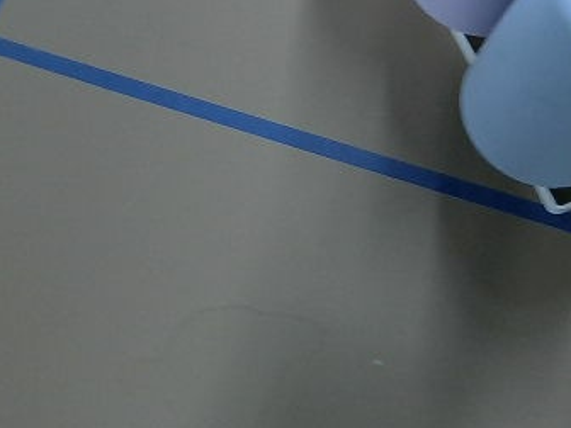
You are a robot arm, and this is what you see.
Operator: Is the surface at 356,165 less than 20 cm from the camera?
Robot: No.
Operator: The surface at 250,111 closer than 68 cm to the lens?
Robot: Yes.
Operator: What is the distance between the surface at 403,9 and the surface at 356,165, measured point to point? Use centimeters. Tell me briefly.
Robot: Close to 9.1 cm.
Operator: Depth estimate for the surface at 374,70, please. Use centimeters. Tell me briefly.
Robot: The camera is 41.5 cm from the surface at 374,70.
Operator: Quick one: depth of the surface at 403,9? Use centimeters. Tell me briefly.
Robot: Roughly 41.7 cm.
